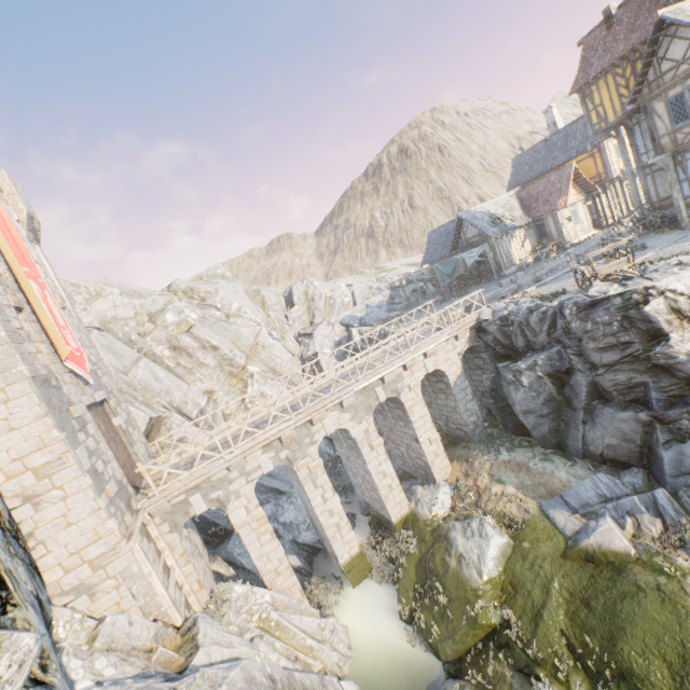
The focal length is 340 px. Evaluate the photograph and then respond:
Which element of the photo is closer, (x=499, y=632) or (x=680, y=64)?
(x=499, y=632)

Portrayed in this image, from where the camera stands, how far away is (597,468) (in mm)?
14359

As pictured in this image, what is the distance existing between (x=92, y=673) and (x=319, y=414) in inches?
376

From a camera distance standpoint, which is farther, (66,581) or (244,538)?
(244,538)

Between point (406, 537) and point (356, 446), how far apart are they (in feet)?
15.7

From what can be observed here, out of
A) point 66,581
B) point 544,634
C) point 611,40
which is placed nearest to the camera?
point 66,581

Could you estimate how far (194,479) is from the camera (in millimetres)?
12805

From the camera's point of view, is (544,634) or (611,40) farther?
(611,40)

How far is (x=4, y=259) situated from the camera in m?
11.6

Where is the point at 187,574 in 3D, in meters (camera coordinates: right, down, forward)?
(-5.88, 8.53, 12.85)

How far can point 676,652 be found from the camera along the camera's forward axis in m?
8.59

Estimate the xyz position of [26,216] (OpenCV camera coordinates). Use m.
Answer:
(-14.05, -5.68, 15.22)

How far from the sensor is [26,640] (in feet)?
11.5

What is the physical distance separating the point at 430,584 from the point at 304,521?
8.35 meters

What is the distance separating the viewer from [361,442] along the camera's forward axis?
15.9 meters

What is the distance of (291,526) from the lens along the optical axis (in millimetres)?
19094

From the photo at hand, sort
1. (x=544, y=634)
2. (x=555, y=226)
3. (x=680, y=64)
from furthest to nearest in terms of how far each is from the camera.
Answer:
(x=555, y=226), (x=680, y=64), (x=544, y=634)

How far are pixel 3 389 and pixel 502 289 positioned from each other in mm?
25010

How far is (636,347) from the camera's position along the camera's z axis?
12.4 metres

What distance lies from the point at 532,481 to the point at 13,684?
16.7 metres

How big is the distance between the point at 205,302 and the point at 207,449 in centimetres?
2133

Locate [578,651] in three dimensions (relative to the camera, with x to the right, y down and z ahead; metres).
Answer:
(6.55, 8.61, 9.68)

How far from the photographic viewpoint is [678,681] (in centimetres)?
822
